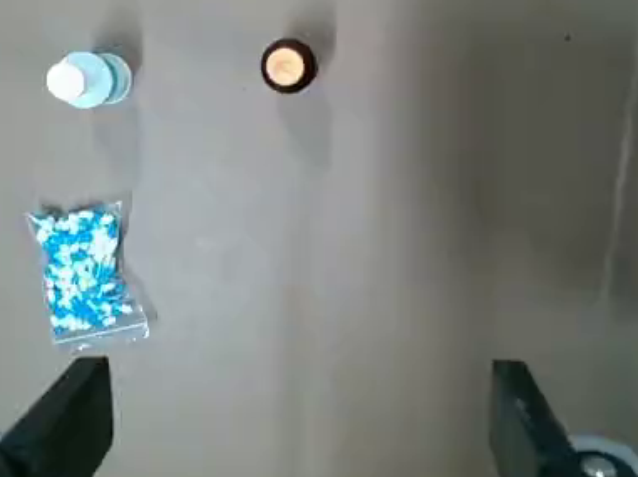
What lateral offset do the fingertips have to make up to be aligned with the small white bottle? 19.6 cm to the left
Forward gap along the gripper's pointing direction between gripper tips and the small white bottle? 36.0 cm
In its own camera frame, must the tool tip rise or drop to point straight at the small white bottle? up
